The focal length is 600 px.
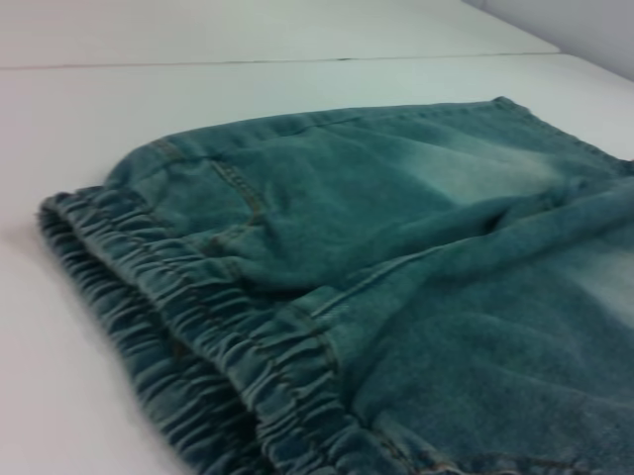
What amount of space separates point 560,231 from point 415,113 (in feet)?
0.674

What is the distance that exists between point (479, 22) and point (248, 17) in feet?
1.512

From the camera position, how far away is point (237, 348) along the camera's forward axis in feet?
0.853

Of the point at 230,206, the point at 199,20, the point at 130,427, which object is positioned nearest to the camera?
the point at 130,427

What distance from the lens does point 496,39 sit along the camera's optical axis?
2.972 ft

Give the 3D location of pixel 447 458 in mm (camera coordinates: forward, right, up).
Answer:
(250, 56, -90)

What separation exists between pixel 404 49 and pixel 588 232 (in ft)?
1.312

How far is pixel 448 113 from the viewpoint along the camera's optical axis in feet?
1.896

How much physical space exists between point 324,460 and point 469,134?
0.395 metres

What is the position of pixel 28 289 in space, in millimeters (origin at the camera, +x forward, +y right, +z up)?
(279, -129, -22)

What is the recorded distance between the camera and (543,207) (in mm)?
408

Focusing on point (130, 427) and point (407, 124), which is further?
point (407, 124)

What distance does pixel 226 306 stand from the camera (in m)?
0.280

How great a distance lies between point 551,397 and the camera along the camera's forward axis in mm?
292

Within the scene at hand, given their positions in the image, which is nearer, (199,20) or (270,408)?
(270,408)

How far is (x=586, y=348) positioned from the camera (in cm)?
32.9

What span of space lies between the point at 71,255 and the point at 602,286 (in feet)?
1.030

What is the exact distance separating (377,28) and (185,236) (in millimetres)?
568

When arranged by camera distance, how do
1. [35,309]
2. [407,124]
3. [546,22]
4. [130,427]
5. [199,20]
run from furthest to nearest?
1. [546,22]
2. [199,20]
3. [407,124]
4. [35,309]
5. [130,427]

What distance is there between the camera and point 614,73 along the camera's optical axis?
0.934 metres

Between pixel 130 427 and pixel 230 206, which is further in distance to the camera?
pixel 230 206

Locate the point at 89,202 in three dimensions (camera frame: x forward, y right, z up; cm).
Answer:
(31.2, -11.3, 2.0)

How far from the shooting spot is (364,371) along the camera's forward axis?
27.3 centimetres
